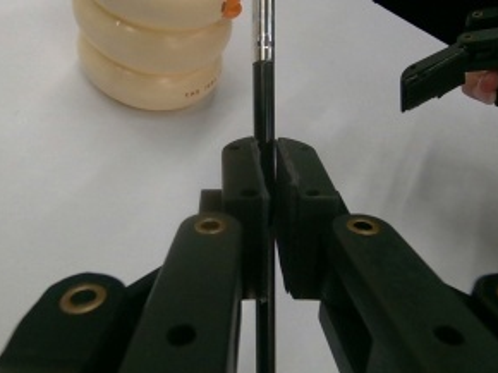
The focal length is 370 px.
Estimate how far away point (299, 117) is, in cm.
30.4
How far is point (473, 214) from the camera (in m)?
0.30
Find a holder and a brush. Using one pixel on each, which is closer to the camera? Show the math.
Holder: at (157, 52), depth ≈ 22.3 cm
Brush: at (263, 88), depth ≈ 12.1 cm
Compare the depths: 12.1 < 22.3
Answer: brush
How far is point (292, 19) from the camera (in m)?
0.38
